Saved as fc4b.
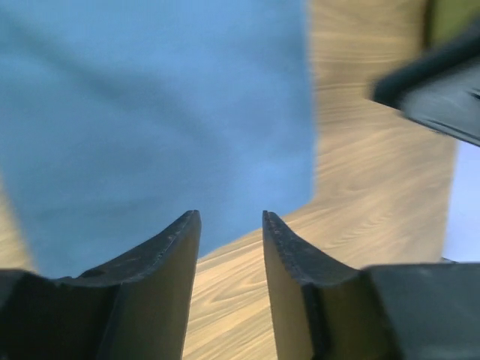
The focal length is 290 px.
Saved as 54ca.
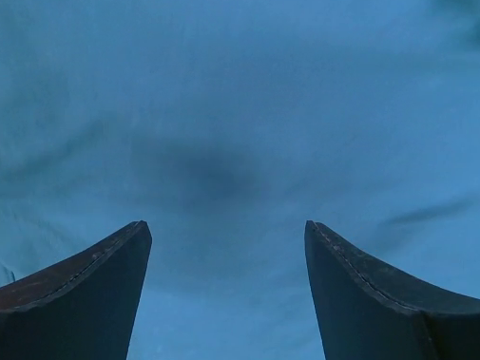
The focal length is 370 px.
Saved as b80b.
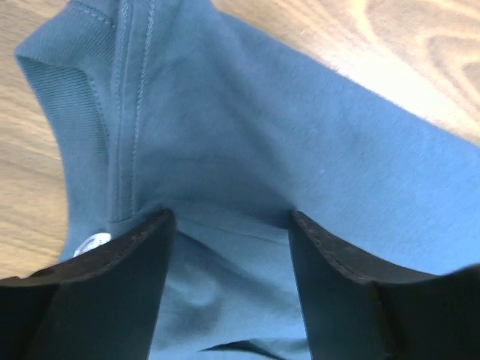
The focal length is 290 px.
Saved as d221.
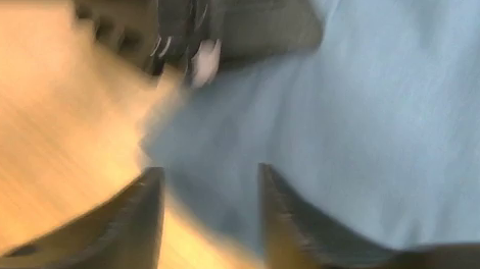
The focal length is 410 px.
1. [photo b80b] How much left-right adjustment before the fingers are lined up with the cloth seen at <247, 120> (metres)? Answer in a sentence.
The TCP must translate sideways to align with the cloth seen at <247, 120>, by 0.008 meters to the right.
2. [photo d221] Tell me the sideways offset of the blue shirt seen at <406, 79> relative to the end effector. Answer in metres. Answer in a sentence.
The arm's lateral step to align the jaws with the blue shirt seen at <406, 79> is 0.091 meters to the right.
